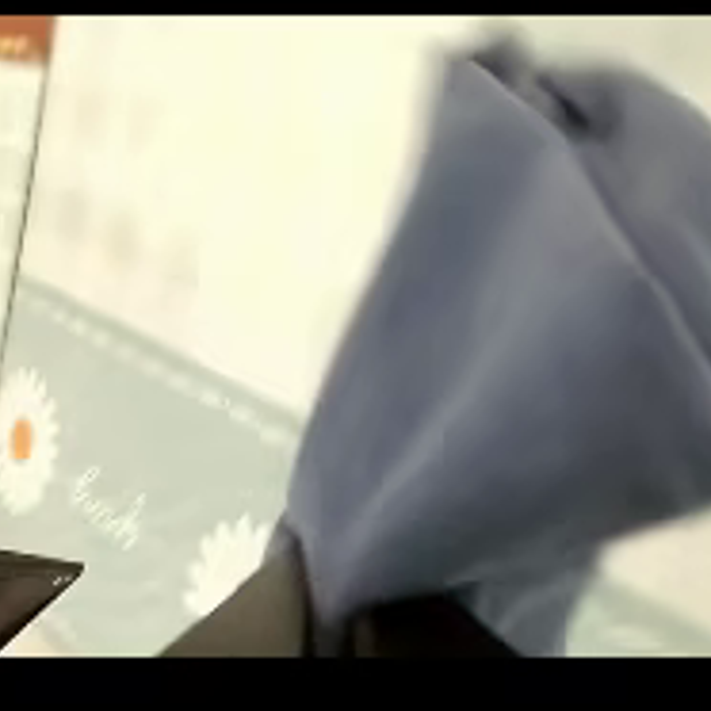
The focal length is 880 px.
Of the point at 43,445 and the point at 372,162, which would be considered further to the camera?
the point at 43,445

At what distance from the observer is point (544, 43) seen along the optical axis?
41.3 centimetres

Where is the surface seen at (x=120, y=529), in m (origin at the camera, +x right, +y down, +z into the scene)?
(-0.177, 0.131, 0.649)

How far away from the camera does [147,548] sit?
0.626 meters

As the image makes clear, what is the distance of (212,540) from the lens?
57.6 centimetres

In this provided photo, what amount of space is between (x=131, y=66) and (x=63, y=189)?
0.128 m

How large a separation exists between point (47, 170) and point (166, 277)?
0.651ft

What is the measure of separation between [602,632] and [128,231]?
17.36 inches

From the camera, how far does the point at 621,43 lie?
38.6 centimetres

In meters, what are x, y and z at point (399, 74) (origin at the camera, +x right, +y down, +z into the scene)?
(0.023, -0.150, 0.474)

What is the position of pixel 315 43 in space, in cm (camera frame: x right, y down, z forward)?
(-2.4, -18.3, 52.1)

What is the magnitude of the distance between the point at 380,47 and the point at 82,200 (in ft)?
1.048

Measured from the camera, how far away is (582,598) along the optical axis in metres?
0.397

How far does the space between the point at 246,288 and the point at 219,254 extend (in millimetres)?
37

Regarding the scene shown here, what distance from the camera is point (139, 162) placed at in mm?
645

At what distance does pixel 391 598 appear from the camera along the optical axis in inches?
5.99

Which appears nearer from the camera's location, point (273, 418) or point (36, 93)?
point (273, 418)

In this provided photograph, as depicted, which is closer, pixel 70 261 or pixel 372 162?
pixel 372 162

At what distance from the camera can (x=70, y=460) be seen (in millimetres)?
701

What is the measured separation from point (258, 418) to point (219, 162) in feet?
0.566

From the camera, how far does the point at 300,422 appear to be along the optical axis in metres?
0.521
